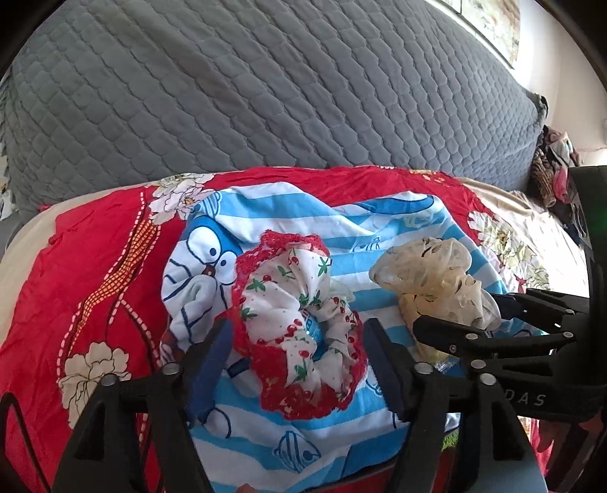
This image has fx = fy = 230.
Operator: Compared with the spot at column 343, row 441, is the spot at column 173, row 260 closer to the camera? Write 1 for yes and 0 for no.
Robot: 0
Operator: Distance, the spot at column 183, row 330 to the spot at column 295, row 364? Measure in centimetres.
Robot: About 7.8 cm
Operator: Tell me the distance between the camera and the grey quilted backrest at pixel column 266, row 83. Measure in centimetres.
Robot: About 32.8 cm
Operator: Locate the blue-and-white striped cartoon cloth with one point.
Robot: column 342, row 231
